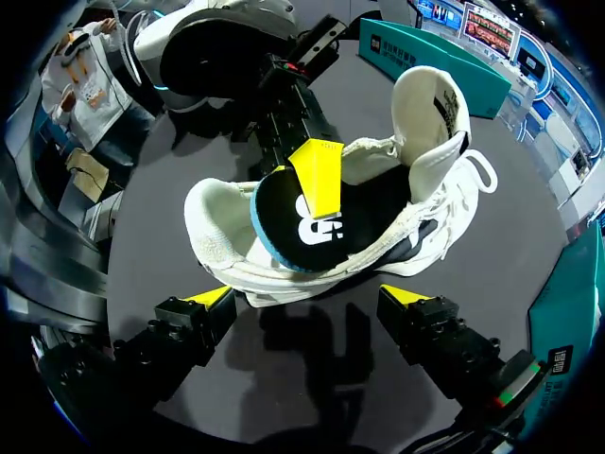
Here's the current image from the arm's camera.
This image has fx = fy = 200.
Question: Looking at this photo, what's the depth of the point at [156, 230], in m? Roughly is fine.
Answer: Close to 0.22 meters.

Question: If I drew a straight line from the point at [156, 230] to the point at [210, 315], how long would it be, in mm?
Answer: Straight line: 218 millimeters.

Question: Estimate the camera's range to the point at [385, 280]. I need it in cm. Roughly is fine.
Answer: About 18 centimeters from the camera.

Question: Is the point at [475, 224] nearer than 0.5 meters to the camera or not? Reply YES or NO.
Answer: YES.

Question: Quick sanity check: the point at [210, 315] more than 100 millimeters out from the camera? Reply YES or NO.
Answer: NO.

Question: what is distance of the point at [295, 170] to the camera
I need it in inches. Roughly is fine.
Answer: I'd say 4 inches.

